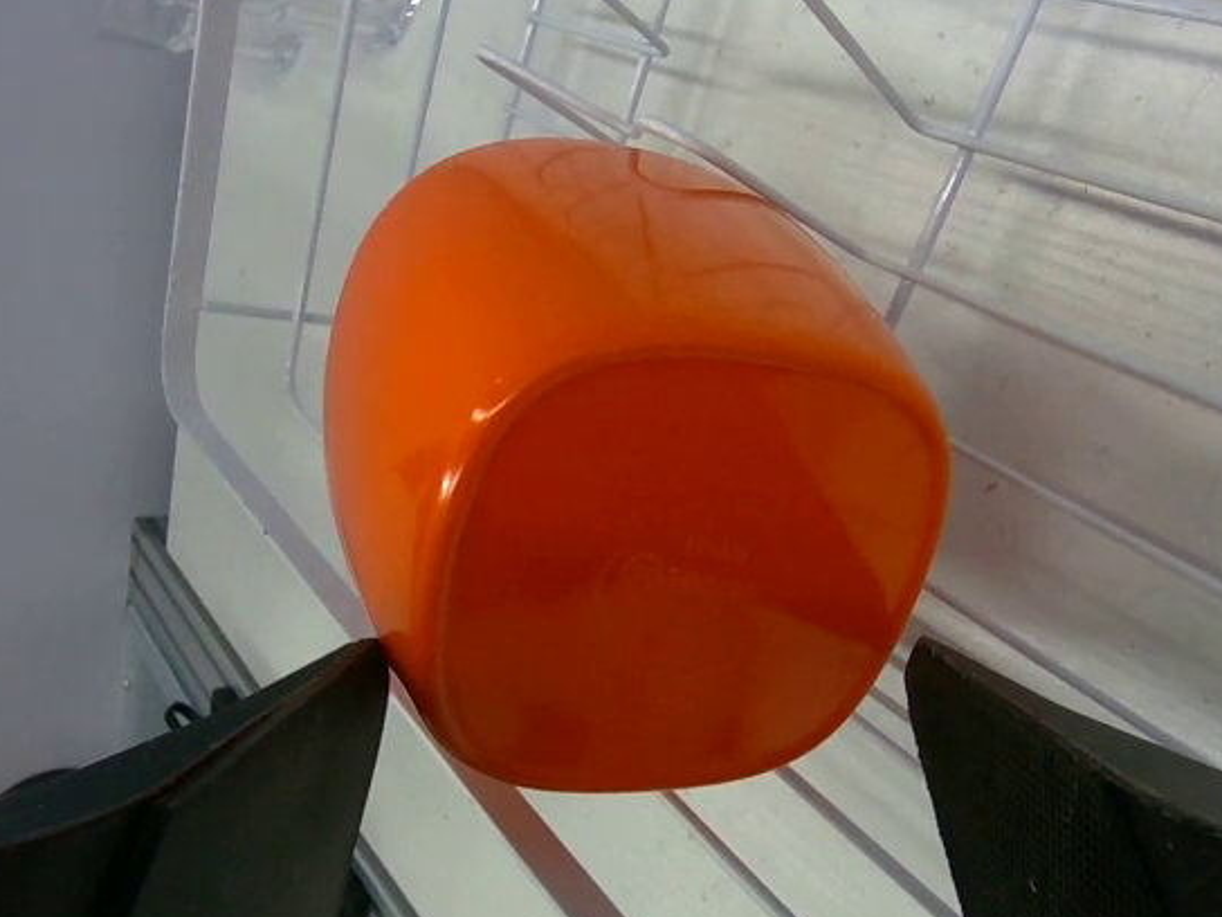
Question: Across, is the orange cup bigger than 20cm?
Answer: no

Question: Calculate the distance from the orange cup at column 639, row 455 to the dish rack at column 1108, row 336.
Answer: ~13.4cm

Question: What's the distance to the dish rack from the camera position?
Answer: ~19.3cm

